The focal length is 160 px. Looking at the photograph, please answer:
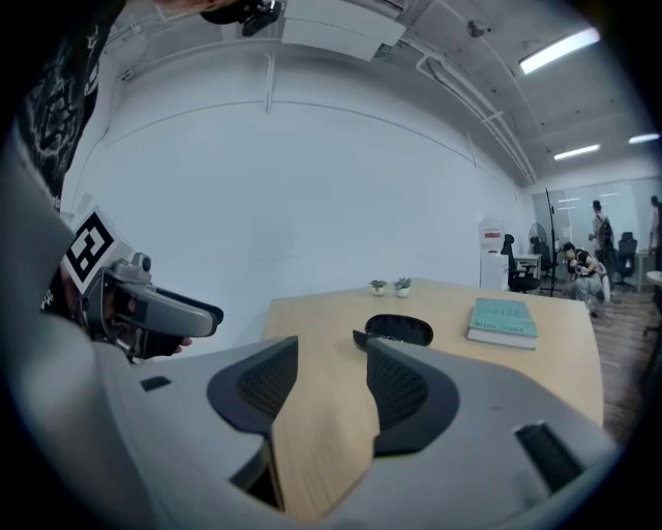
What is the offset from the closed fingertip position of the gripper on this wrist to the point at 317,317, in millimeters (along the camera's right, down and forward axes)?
(-47, 155, 444)

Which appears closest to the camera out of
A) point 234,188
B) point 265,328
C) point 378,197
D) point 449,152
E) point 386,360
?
point 386,360

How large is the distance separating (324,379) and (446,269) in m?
1.547

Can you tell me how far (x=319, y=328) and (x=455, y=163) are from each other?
2310 mm

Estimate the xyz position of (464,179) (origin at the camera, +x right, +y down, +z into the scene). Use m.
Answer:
(1.675, -1.017, 1.472)

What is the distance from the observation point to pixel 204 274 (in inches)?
29.60

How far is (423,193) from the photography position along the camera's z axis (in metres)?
1.220

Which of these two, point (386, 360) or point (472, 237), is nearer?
point (386, 360)

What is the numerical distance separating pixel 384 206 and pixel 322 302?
2.714ft

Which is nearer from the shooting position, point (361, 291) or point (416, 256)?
point (361, 291)

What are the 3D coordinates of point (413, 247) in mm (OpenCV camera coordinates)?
(656, -101, 1169)

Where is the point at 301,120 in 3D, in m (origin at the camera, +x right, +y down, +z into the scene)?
(-0.220, -1.022, 0.903)

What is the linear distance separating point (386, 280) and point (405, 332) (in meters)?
0.766

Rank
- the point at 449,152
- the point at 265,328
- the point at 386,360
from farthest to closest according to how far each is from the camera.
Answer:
the point at 449,152
the point at 265,328
the point at 386,360

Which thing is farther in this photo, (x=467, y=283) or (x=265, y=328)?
(x=467, y=283)

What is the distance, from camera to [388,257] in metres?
1.095

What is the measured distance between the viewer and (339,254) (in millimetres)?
986

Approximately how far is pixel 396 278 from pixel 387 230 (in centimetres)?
37.0

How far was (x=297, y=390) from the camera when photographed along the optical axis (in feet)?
0.710

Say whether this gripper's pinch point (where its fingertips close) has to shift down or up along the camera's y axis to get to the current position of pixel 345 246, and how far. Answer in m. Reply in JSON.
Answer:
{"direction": "up", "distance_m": 0.141}

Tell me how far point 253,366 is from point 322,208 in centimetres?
96.8

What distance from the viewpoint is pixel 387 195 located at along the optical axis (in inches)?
43.21

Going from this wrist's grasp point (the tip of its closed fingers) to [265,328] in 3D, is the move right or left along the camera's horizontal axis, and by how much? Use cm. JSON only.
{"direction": "left", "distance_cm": 20.8}

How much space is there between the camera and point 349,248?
1004 millimetres

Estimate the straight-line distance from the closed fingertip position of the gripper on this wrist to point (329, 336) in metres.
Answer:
0.337

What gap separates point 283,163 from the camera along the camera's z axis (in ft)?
2.881

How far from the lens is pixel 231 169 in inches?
30.84
